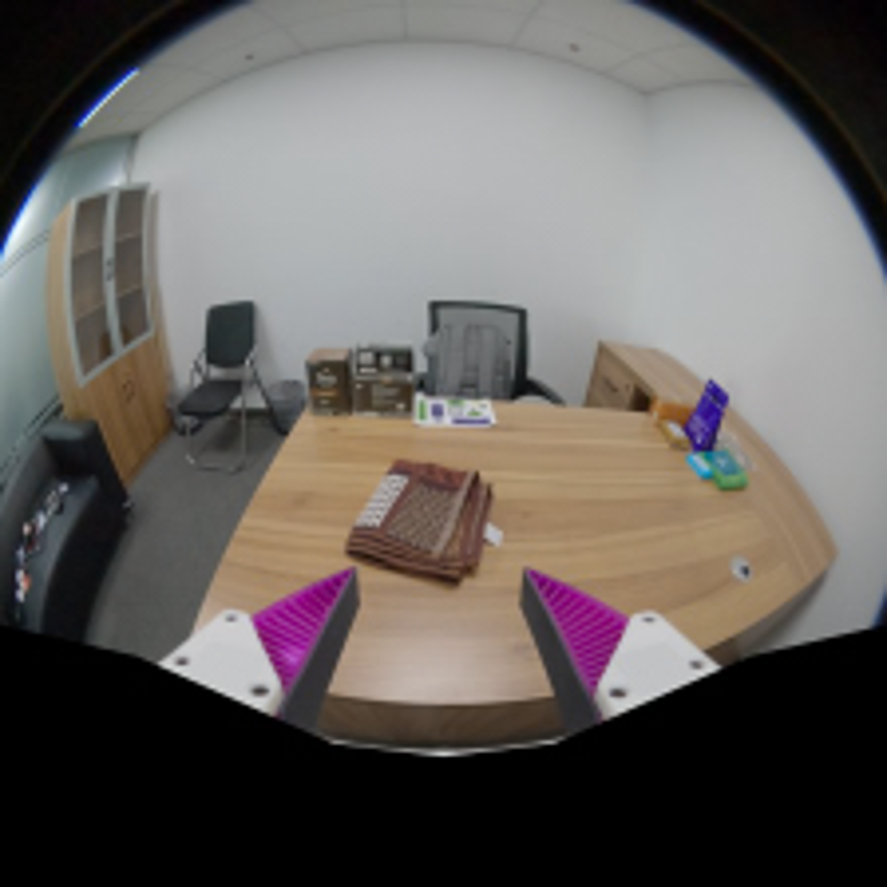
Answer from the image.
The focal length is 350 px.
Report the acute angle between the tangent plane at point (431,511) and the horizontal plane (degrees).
6°.

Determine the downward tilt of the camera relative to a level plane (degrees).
35°.

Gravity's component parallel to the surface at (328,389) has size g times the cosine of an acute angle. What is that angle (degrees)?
0°.

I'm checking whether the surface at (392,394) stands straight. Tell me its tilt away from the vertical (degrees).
3°.

